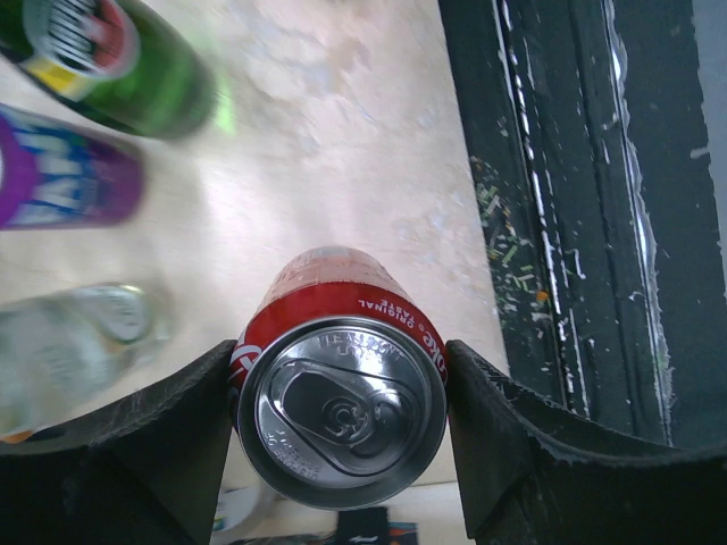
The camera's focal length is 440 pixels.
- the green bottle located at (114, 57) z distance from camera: 19.8 cm
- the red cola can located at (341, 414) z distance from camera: 11.5 cm
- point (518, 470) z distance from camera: 7.4 cm
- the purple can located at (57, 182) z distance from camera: 22.7 cm
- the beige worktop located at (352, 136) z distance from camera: 30.1 cm
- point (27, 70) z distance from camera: 18.7 cm
